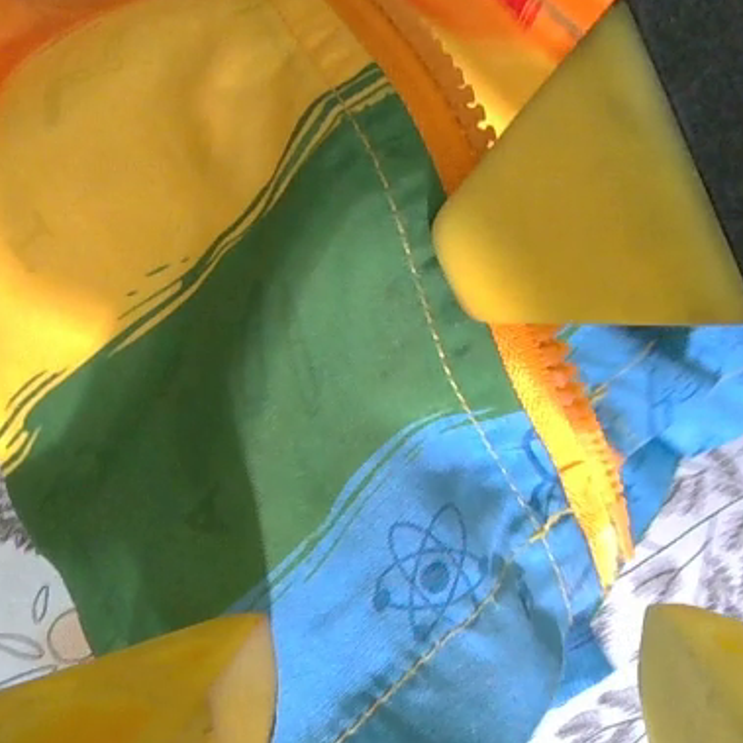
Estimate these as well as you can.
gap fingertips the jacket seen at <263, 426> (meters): 0.04
